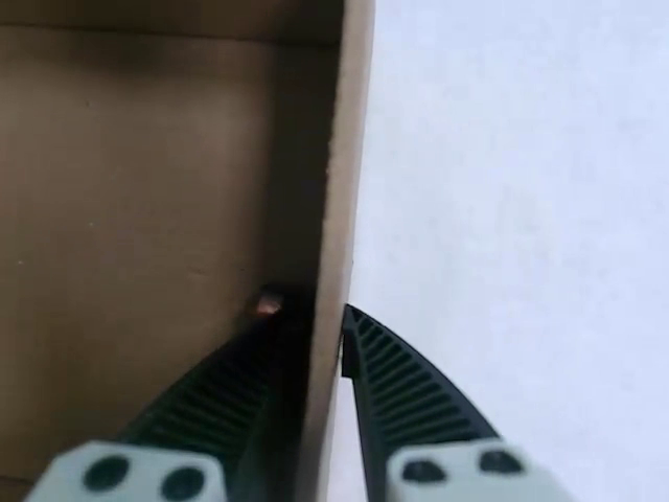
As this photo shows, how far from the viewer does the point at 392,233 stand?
144mm

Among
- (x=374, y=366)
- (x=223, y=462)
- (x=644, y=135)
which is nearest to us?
(x=223, y=462)

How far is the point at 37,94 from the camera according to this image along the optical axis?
14.4 cm

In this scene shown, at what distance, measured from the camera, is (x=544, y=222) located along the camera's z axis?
5.47 inches

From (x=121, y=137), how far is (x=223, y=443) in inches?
3.96

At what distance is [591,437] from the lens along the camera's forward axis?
14.1 centimetres

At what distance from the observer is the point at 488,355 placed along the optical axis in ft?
0.468

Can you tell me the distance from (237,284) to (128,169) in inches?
1.87

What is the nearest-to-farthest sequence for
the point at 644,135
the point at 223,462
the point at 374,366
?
the point at 223,462 → the point at 374,366 → the point at 644,135

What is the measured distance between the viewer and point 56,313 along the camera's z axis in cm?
14.7

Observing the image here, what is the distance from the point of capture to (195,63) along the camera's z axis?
137 mm

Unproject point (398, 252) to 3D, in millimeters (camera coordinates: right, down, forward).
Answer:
(17, 0, 144)

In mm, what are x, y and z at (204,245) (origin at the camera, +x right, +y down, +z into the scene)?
(-42, -2, 142)

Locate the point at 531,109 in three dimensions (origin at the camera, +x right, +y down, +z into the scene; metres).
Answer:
(0.055, -0.041, 0.138)

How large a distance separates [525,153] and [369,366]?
8.0cm

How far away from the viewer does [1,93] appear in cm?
14.4

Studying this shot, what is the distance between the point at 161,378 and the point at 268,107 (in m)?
0.087

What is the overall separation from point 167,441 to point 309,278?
0.066 m

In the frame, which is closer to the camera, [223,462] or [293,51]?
[223,462]

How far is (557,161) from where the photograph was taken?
13.8cm

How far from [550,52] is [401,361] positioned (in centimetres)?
9.9

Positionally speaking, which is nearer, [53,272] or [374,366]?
[374,366]

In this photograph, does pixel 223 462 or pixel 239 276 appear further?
pixel 239 276
